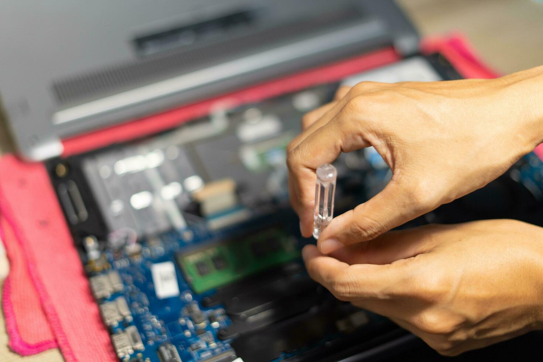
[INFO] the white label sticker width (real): 13 mm.
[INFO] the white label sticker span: 20 mm.
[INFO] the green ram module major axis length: 65 mm.
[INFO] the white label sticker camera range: 474 mm.
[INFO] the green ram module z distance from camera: 485 mm.
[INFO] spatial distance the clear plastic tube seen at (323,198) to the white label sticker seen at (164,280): 118 mm.
